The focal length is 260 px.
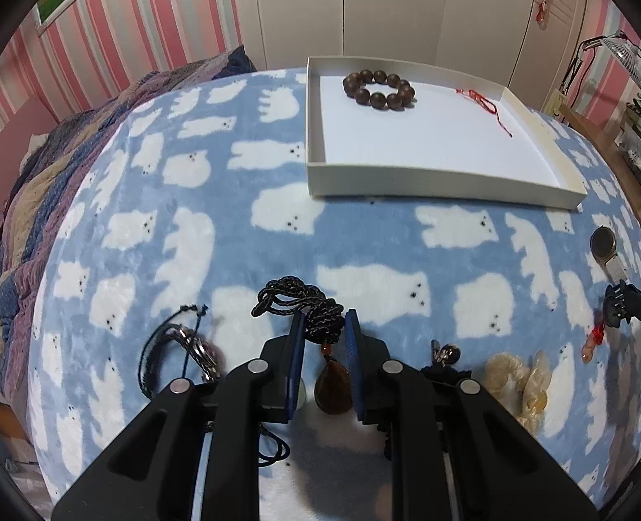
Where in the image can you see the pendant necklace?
[332,387]

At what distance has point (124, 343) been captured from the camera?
14.5cm

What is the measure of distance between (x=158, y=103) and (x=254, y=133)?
0.239 metres

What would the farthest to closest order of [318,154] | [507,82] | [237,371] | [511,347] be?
[507,82] → [318,154] → [511,347] → [237,371]

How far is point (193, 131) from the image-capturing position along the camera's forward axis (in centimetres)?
24.5

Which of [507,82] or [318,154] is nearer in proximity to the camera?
[318,154]

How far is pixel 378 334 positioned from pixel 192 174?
21.2 cm

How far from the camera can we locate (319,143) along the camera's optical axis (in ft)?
0.735

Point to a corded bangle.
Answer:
(188, 352)

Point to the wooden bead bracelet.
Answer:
[379, 90]

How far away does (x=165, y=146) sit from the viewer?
9.36 inches

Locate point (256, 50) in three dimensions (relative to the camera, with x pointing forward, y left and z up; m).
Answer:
(0.752, 0.262, 0.847)

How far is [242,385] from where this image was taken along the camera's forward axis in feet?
0.215

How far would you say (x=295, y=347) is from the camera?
0.286 ft

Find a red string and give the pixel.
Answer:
[483,103]

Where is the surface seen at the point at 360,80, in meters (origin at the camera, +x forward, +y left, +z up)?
(0.269, -0.051, 0.234)

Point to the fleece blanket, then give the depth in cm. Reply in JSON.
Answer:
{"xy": [224, 224], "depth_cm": 18.9}

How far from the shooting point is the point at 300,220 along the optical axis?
0.191 meters

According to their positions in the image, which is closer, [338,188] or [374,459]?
[374,459]

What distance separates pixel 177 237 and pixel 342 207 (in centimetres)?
13.5

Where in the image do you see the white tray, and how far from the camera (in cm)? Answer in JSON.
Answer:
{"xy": [439, 179], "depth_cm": 17.5}

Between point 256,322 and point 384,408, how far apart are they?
0.111 m

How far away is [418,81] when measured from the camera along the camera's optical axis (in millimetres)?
294
